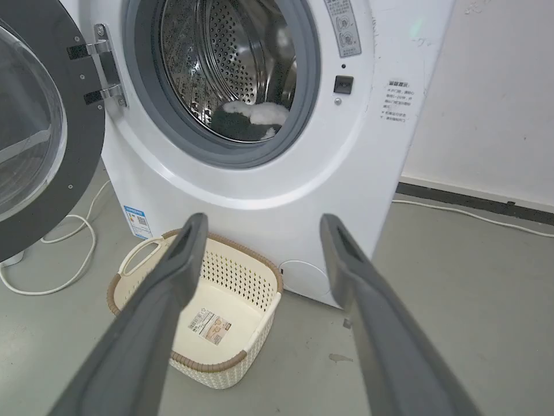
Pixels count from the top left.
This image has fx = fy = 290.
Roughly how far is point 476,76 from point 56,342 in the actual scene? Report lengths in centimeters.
approximately 118.4 centimeters
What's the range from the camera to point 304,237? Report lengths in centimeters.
approximately 53.2 centimeters
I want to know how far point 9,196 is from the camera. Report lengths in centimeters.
approximately 38.6 centimeters
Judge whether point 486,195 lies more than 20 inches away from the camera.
yes
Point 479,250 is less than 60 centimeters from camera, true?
no
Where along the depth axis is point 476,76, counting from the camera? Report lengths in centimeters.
approximately 74.5 centimeters
